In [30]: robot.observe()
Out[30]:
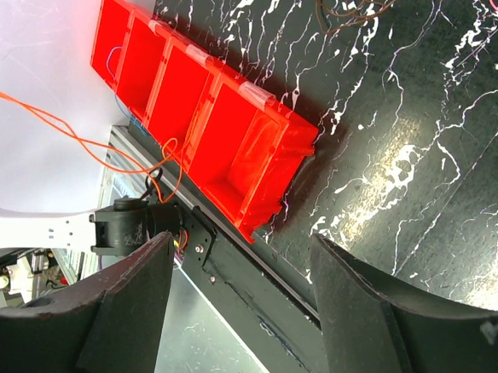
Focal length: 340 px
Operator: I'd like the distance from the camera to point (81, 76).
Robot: Point (81, 76) is at a depth of 66.6 centimeters.
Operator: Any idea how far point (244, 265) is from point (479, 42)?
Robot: The Euclidean distance from point (244, 265) to point (479, 42) measures 38.0 centimeters.
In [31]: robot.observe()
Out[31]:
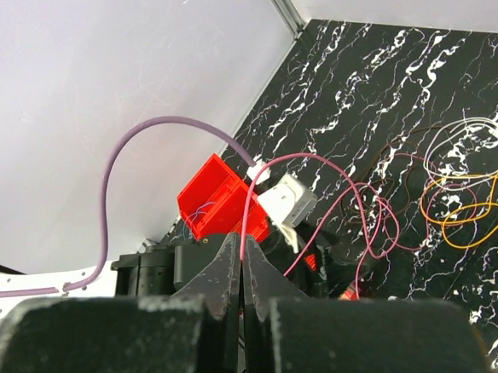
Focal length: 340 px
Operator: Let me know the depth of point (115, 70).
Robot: Along the camera's viewing axis, point (115, 70) is 69.7 centimeters out.
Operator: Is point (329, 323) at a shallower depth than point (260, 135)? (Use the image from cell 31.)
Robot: yes
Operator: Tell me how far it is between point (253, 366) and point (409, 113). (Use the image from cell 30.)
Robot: The straight-line distance between point (253, 366) and point (409, 113) is 40.9 centimeters.
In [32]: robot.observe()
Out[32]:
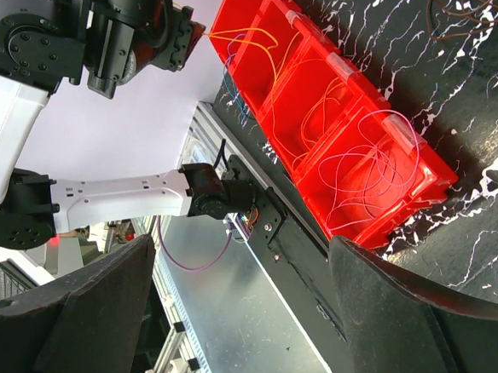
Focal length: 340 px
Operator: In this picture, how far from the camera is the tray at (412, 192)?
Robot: The tray at (412, 192) lies at roughly 31.9 centimeters from the camera.
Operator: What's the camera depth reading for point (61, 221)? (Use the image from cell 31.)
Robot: The z-distance from the camera to point (61, 221) is 75.1 centimeters.
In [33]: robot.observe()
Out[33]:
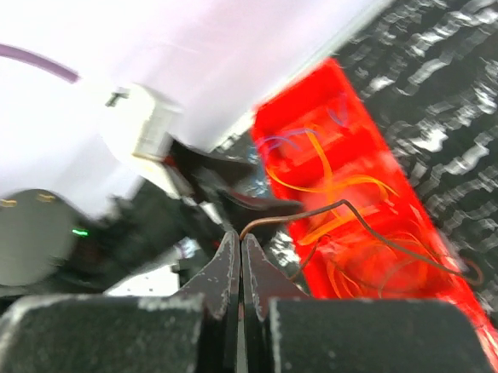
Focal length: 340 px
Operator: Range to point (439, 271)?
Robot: Point (439, 271) is at a depth of 40.0 centimeters.
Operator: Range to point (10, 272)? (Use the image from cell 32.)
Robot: By my estimate, point (10, 272) is 73.7 centimeters from the camera.
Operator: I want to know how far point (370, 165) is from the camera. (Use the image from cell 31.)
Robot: From the lens, point (370, 165) is about 64.1 centimeters away.
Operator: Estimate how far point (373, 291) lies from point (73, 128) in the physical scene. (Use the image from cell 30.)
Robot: The straight-line distance between point (73, 128) and point (373, 291) is 76.4 centimeters.
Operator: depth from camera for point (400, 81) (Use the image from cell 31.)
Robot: The distance from the camera to point (400, 81) is 67.8 centimeters.
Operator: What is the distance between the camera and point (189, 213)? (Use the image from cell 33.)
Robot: From where the picture was taken, point (189, 213) is about 24.9 centimeters away.
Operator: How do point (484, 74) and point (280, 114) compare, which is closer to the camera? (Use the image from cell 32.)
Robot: Point (484, 74) and point (280, 114) differ in depth, and the closer of them is point (484, 74).
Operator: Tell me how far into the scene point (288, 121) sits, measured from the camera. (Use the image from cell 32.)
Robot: Point (288, 121) lies at roughly 51.8 centimeters from the camera.
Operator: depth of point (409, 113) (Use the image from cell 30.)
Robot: The z-distance from the camera to point (409, 113) is 33.1 centimeters.
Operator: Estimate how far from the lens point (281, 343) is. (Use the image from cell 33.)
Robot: By my estimate, point (281, 343) is 3.2 centimeters from the camera.
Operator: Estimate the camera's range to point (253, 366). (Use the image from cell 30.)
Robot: The estimated depth of point (253, 366) from the camera is 49.3 centimeters.
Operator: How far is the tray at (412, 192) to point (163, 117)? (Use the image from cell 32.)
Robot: The straight-line distance between the tray at (412, 192) and point (163, 117) is 63.6 centimeters.
